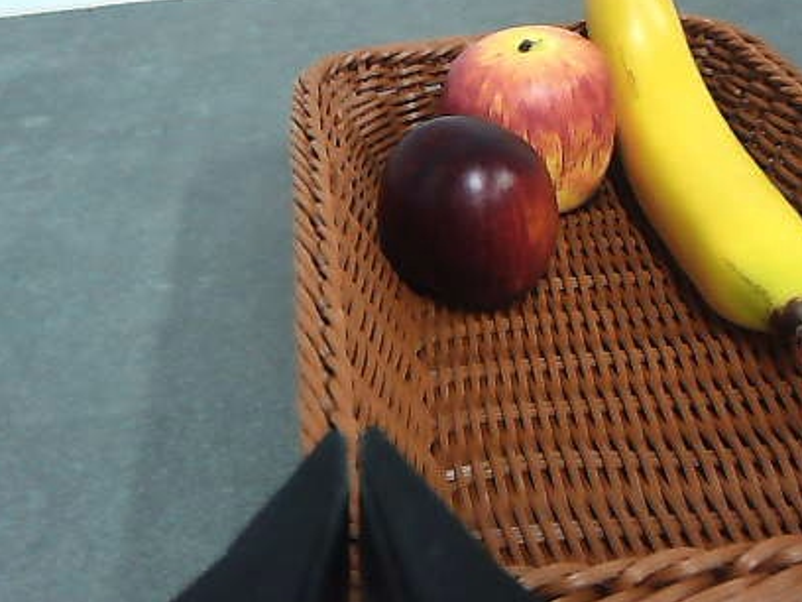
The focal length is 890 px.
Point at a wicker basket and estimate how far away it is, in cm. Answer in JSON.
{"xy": [637, 420], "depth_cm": 27.2}
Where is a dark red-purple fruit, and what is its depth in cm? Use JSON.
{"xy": [468, 213], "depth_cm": 29.3}
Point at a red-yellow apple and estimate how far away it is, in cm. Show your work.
Position in the image: (535, 103)
Endpoints: (476, 40), (612, 157)
Size in pixels = √((612 − 476)² + (157 − 40)²) = 179 px
Physical size ≈ 7.0 cm
Distance from the camera = focal length × physical size ÷ size in pixels = 890 × 7.0 ÷ 179 = 34.8 cm
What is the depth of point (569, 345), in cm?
30.2
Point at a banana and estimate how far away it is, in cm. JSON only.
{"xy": [683, 140], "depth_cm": 32.2}
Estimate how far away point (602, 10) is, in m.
0.358
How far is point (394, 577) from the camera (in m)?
0.087
